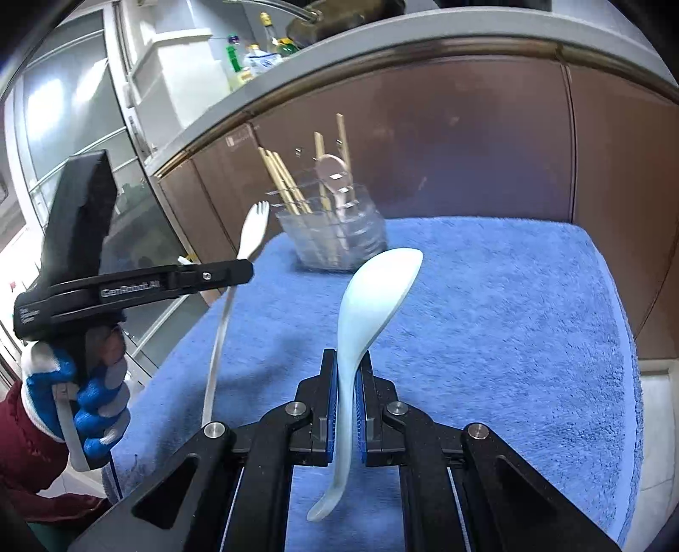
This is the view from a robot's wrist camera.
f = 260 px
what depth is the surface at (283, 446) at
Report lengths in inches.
2.4 in

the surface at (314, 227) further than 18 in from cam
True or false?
False

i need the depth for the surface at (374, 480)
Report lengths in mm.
149 mm

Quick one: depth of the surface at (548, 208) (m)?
0.309 m

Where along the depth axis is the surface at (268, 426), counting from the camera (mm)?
68 mm

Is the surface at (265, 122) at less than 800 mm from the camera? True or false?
True

